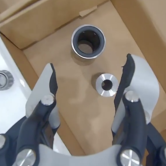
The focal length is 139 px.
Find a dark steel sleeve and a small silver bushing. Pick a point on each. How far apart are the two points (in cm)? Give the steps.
Dark steel sleeve: at (88, 40), depth ≈ 24.3 cm
Small silver bushing: at (108, 84), depth ≈ 22.2 cm
Offset in the image plane ≈ 8.1 cm
Depth offset = 24.3 - 22.2 = 2.1 cm
Distance = sqrt(offset in the image plane^2 + depth offset^2) = sqrt(8.1^2 + 2.1^2) = 8.4 cm
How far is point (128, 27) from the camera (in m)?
0.262
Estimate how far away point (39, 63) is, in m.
0.260
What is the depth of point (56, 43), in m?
0.263
